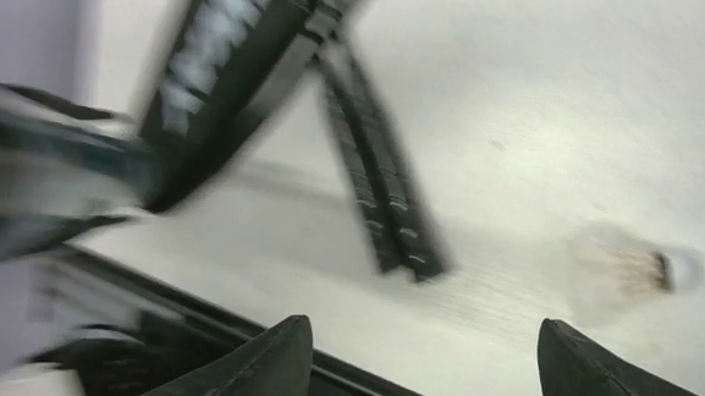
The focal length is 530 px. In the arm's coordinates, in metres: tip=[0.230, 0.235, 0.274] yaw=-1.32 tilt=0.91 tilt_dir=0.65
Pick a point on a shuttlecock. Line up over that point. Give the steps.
Shuttlecock: pixel (629, 269)
Going straight down, the gripper lands at: (594, 268)
Gap right in the image ~ 0.025 m
Gap up in the image ~ 0.000 m
Image right, in the arm's axes = (cos(yaw), sin(yaw)) = (cos(-1.32), sin(-1.32)) = (0.248, -0.969)
Image up, in the arm's axes = (-sin(yaw), cos(yaw)) = (0.969, 0.248)
Move = gap right * image right + gap up * image up = 0.025 * (0.248, -0.969) + 0.000 * (0.969, 0.248) = (0.006, -0.024) m
Goal = tip + move = (0.230, 0.235) + (0.006, -0.024) = (0.236, 0.211) m
Distance to move = sqrt(0.006**2 + (-0.024)**2) = 0.025 m
Lined up already (within 0.02 m)? 0.025 >= 0.02, so no
